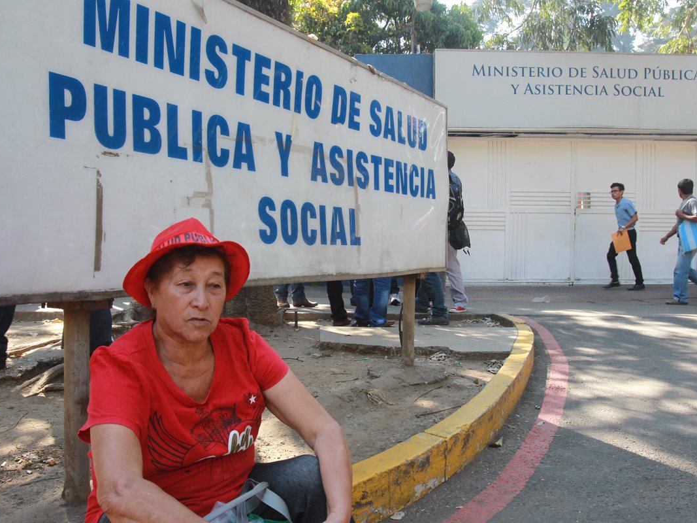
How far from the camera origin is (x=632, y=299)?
376 inches

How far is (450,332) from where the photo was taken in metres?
6.23

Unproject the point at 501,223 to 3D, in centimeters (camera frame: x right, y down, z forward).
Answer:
(295, -74, 1185)

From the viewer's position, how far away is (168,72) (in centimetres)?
249

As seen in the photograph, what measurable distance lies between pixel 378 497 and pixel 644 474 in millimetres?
1415

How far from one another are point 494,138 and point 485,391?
8.81 metres

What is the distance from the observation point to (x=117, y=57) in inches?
90.0

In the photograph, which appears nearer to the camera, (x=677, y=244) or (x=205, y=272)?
(x=205, y=272)

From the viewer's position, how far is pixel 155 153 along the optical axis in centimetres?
243

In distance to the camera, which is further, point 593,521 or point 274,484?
point 593,521

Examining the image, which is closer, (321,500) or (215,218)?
(321,500)

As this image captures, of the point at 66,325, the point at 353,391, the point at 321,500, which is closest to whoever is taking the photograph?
the point at 321,500

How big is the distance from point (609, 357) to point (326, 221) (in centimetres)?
341

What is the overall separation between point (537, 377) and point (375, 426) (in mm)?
2029

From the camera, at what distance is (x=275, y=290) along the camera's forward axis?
337 inches

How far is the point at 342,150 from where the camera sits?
367 cm

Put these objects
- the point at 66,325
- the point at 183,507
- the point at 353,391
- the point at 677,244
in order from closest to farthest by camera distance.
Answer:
1. the point at 183,507
2. the point at 66,325
3. the point at 353,391
4. the point at 677,244

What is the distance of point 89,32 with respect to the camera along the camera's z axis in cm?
218

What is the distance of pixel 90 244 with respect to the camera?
221cm

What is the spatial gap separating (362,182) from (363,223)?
254 millimetres

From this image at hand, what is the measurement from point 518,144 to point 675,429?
9.00 m

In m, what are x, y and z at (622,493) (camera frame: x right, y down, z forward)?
(1.28, 1.08, 2.85)

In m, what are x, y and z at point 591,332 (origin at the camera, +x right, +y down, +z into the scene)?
(2.66, 0.78, 6.71)
